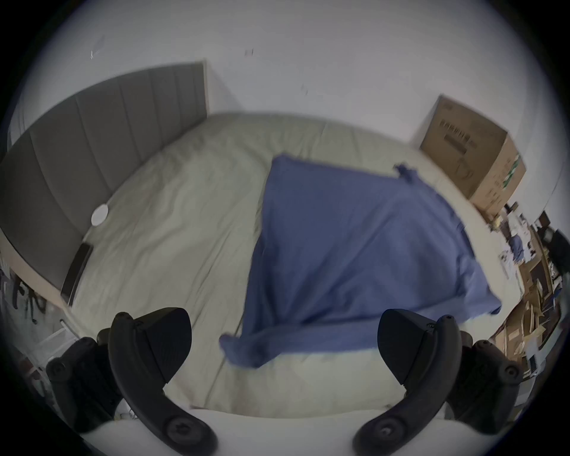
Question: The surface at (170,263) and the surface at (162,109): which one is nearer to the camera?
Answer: The surface at (170,263)

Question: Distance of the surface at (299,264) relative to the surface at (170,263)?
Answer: Approximately 201mm

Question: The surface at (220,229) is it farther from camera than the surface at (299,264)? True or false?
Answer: True

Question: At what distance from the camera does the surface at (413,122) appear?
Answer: Approximately 780mm

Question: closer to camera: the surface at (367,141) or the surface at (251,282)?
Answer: The surface at (251,282)

